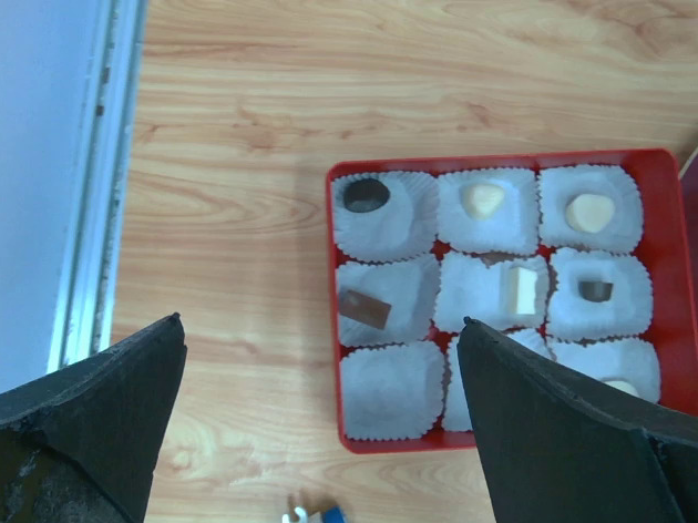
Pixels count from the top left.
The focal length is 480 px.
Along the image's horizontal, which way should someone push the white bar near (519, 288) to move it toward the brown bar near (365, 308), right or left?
Left

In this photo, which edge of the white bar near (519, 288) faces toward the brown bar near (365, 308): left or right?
Left

